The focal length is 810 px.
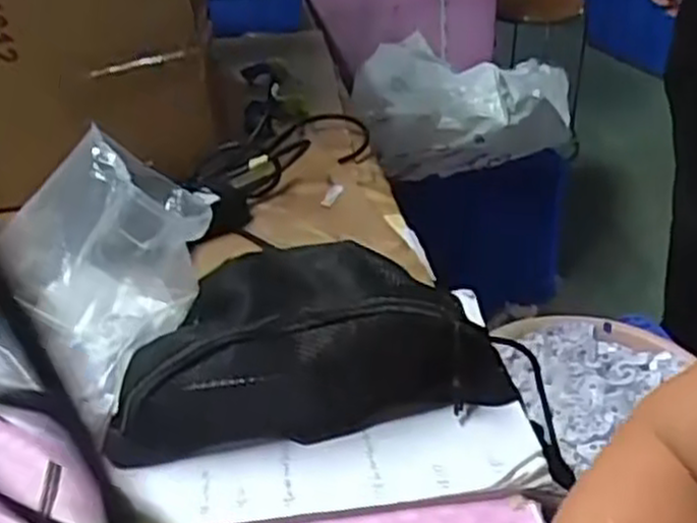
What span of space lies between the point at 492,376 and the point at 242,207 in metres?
0.386

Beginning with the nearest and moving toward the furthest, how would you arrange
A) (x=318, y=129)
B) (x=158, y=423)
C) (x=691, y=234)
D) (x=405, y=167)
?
(x=158, y=423) < (x=318, y=129) < (x=691, y=234) < (x=405, y=167)

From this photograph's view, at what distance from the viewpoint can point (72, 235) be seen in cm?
65.0

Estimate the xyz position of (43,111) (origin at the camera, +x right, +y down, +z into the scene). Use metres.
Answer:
(-0.328, -0.161, 0.869)

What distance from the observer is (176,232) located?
60.3 centimetres

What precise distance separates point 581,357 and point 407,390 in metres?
0.576

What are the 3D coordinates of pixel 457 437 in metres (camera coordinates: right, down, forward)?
(0.075, 0.121, 0.561)

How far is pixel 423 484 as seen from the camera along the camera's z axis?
53.0 centimetres

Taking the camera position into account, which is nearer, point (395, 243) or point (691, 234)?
point (395, 243)

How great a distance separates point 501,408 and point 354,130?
0.545 metres

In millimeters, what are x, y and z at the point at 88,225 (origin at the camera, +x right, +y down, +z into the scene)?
(-208, -29, 646)

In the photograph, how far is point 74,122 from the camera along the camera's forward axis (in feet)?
2.851

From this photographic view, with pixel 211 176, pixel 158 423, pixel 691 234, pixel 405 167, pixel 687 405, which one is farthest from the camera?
pixel 405 167

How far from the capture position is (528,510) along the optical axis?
509 mm

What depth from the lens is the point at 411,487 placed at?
20.76 inches

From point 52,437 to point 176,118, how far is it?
0.436 meters

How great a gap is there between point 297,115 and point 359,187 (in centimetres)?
28.8

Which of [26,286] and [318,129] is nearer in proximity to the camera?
[26,286]

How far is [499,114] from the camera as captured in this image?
161.6cm

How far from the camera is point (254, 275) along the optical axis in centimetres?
60.3

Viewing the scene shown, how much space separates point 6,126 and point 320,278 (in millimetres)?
485

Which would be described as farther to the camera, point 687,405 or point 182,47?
point 182,47

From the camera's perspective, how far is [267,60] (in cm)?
131.5
